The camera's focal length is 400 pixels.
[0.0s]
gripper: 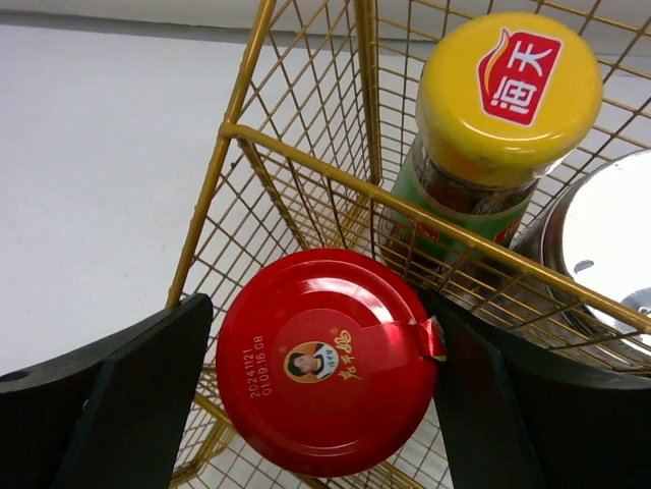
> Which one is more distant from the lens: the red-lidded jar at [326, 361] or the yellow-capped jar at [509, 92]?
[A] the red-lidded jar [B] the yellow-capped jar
[A]
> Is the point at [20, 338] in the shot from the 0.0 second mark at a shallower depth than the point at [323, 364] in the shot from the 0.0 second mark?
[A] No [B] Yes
[A]
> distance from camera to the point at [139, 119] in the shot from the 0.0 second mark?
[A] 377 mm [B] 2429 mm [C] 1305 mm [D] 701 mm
[A]
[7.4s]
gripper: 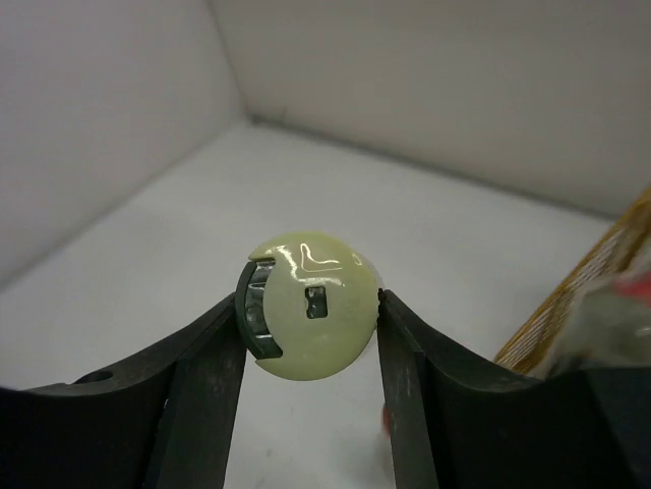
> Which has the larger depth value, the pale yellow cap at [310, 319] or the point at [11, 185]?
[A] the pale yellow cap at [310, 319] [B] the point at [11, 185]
[B]
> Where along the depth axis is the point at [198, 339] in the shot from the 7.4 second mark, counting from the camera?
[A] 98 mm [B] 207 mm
[A]
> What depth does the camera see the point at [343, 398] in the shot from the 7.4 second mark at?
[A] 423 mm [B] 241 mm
[A]
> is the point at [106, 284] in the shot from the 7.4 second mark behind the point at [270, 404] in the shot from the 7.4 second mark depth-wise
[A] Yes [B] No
[A]
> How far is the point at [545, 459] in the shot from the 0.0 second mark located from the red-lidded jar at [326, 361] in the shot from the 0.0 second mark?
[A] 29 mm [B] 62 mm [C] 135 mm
[B]
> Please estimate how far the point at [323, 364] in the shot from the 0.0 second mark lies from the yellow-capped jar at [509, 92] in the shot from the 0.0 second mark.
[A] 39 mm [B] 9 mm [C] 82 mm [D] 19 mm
[C]
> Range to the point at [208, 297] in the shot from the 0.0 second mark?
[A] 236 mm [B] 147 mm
[B]
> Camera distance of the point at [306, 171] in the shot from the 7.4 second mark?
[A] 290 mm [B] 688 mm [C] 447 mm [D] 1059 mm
[B]
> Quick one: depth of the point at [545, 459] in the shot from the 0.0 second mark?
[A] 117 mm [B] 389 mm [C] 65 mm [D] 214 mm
[C]
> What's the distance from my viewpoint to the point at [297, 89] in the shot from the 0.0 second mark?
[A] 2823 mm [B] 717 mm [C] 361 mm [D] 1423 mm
[C]
